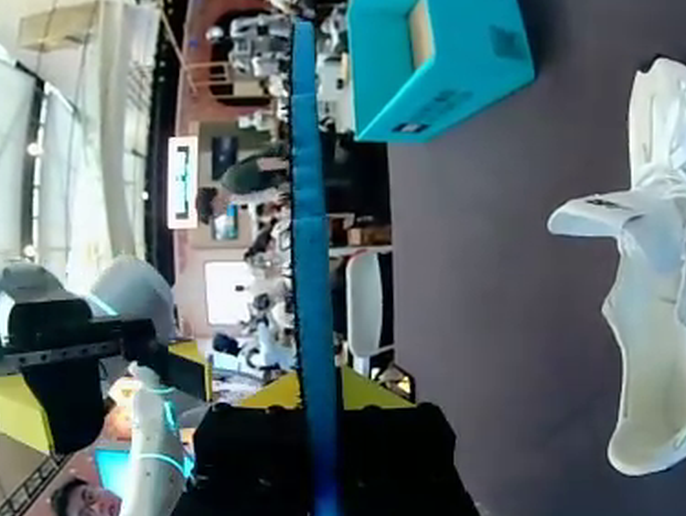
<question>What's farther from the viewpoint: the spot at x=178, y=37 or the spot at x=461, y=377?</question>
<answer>The spot at x=178, y=37 is the farther one.</answer>
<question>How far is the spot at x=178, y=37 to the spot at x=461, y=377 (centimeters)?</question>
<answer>About 771.6 cm, straight-line.</answer>
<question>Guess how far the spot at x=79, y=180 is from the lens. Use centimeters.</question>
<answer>522.5 cm, roughly.</answer>
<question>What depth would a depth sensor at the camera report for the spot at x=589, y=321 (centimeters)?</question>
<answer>The depth is 34.1 cm.</answer>
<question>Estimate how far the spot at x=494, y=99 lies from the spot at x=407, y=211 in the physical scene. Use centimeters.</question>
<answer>Around 40.8 cm.</answer>
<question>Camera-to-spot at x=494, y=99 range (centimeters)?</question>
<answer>46.8 cm from the camera.</answer>
